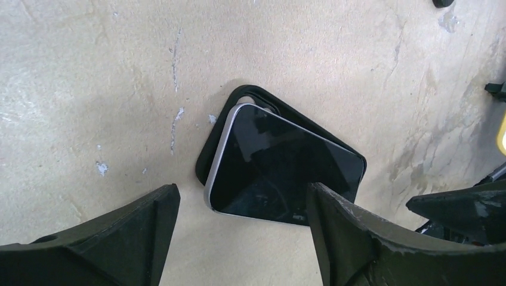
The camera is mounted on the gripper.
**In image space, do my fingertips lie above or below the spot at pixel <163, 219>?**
above

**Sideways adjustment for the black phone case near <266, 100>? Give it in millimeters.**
15mm right

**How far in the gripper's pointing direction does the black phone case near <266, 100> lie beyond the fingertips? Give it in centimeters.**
6.3cm

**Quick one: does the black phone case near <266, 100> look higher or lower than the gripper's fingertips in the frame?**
higher

